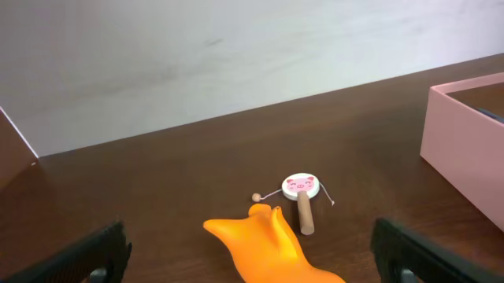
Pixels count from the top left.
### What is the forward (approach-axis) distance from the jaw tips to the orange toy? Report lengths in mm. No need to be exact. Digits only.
95

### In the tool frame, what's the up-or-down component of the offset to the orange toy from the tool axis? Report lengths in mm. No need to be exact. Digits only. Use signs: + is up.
-102

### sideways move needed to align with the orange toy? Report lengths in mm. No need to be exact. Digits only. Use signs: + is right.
+5

